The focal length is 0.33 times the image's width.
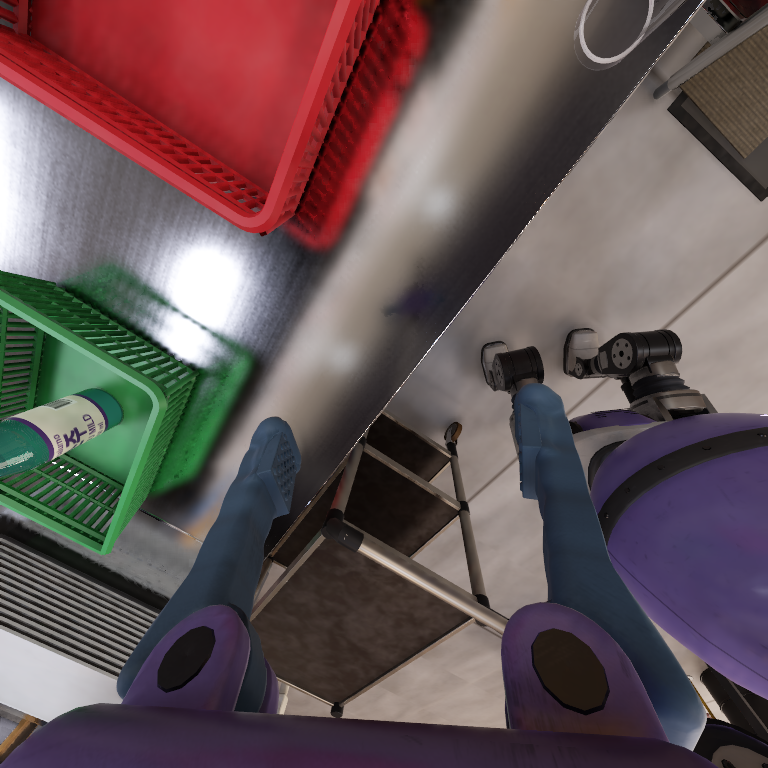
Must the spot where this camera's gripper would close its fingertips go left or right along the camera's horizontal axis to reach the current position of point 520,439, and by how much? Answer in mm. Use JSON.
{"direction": "right", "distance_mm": 39}

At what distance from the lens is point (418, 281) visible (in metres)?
0.32

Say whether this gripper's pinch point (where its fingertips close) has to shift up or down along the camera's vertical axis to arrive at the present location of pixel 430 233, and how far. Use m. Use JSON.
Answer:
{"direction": "up", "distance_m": 0.178}

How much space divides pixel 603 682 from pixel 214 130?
1.403 ft

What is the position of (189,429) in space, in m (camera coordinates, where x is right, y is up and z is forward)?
(-0.296, -0.069, 0.433)

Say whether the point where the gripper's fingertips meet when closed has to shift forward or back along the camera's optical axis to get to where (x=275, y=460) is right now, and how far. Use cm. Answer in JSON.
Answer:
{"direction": "back", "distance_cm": 2.4}

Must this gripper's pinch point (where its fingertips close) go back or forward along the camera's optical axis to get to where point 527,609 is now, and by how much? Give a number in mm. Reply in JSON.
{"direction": "back", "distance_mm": 85}

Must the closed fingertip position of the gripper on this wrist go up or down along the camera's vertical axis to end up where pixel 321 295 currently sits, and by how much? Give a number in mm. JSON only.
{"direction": "up", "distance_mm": 124}

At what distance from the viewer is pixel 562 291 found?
3.637 ft

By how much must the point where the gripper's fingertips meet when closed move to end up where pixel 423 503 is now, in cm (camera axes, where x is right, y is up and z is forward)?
(12.3, -37.3, 80.5)

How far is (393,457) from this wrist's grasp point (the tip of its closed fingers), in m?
1.13

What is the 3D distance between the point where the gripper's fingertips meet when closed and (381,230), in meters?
0.25

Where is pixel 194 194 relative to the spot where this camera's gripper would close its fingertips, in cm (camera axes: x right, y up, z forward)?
(-15.8, 17.1, 9.3)

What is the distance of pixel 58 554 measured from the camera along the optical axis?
0.60 meters

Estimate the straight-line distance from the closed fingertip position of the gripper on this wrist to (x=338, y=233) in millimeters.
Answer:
260

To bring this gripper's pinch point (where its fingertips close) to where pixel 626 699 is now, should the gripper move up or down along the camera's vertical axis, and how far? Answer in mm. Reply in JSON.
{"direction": "down", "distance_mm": 21}

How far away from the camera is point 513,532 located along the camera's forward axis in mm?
1592

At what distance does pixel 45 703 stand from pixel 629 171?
7.011ft

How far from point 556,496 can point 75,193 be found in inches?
20.72

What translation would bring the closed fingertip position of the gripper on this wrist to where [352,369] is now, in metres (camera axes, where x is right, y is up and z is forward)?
(-0.047, 0.039, 0.233)
